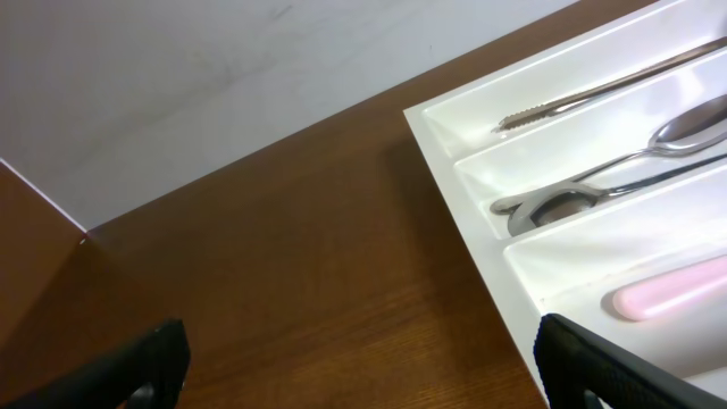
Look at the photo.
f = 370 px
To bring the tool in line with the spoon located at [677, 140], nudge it right.
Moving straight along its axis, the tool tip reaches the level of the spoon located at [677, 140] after 20.5 cm.
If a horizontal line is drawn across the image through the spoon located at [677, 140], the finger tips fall below it.
